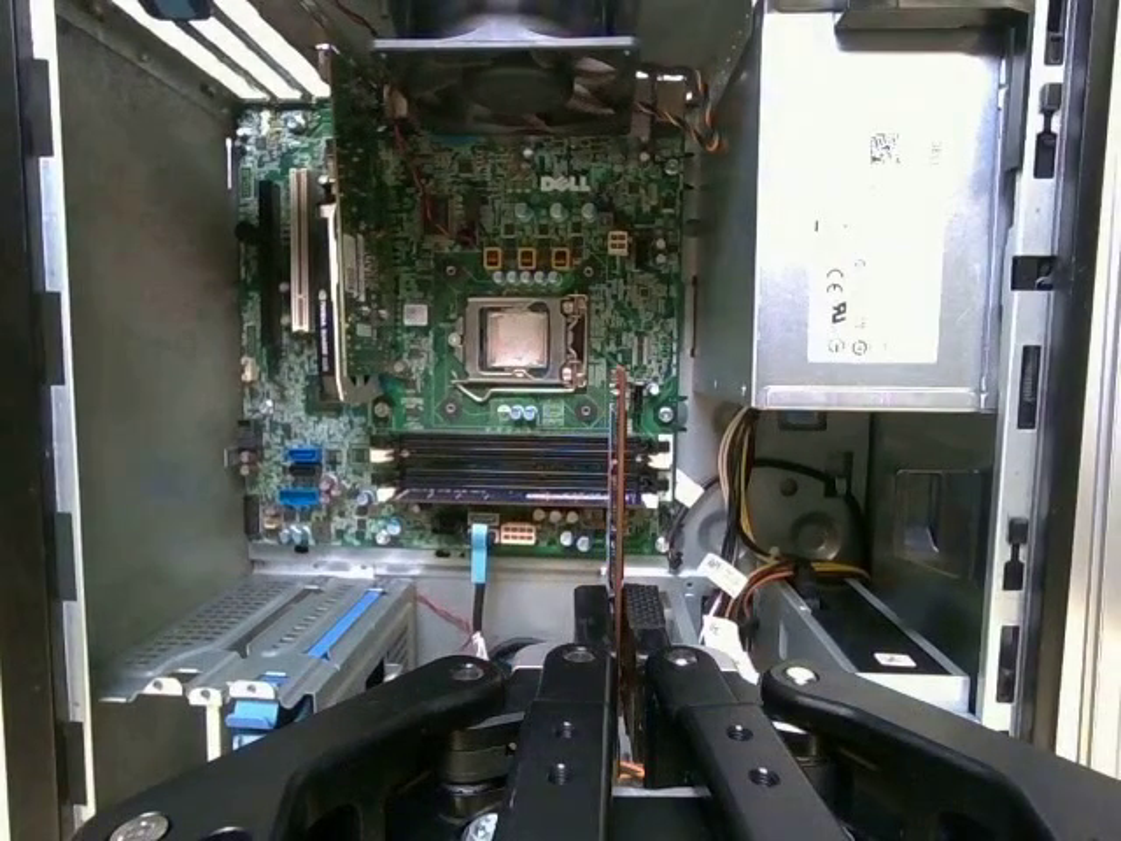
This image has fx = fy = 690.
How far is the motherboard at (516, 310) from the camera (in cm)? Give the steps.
True size ≈ 24.3 cm
Edges: (242, 304), (680, 314)
Apparent size = sqrt((680 - 242)^2 + (314 - 304)^2) = 438 px
Depth = focal length * true size / apparent size = 690 * 24.3 / 438 = 38.3 cm
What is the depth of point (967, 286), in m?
0.23
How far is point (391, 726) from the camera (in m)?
0.10
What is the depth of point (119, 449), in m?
0.30
